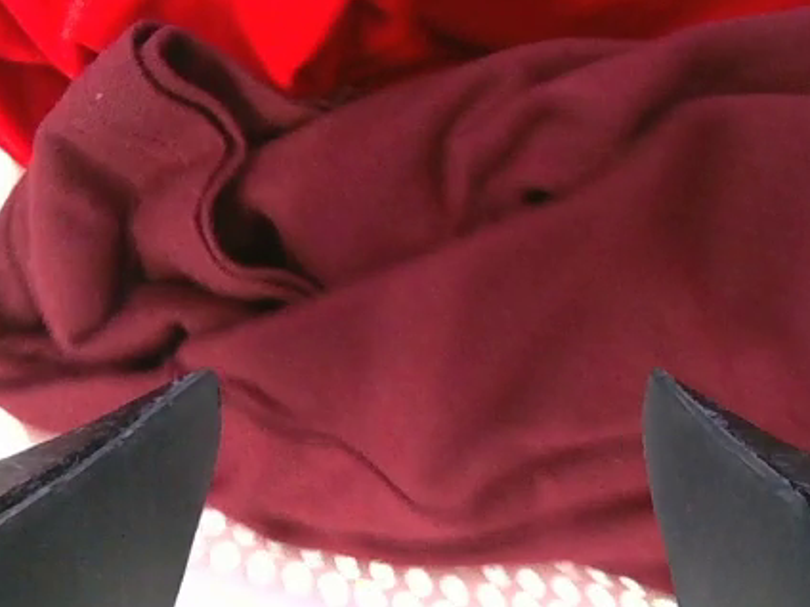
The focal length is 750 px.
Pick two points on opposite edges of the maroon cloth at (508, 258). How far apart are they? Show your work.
True size ≈ 13.4 cm
Endpoints: (498, 56), (524, 560)
Size in the image = √((524 − 498)² + (560 − 56)²) = 505 px
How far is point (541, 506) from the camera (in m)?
0.19
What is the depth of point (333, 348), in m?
0.18
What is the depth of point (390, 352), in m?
0.18
